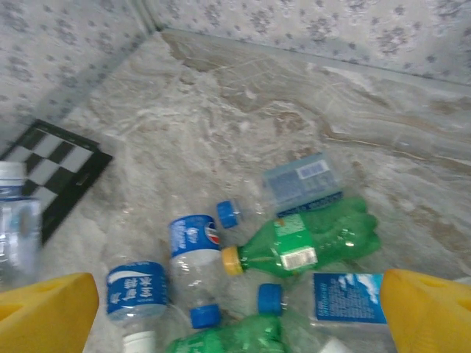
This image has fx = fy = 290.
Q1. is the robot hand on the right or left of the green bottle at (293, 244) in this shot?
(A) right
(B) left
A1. B

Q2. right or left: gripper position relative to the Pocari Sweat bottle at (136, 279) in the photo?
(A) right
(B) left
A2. A

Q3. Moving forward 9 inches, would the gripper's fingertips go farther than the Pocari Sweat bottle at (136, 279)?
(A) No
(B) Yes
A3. B

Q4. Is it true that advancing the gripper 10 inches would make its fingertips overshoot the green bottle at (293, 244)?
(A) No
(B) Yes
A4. B

